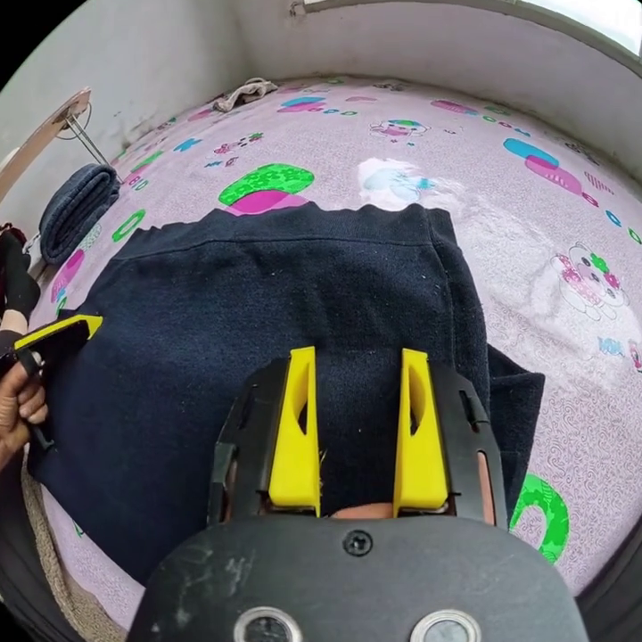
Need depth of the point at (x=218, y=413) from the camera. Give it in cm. 34.1 centimetres or so.
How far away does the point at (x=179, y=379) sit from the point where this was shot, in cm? Approximately 38.2 centimetres.
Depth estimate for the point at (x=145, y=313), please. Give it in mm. Roughly 497 millimetres.
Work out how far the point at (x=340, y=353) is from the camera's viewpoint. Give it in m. That's 0.370 metres.
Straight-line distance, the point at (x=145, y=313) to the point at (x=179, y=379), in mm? Roughly 225 millimetres.
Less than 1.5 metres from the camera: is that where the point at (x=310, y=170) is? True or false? true
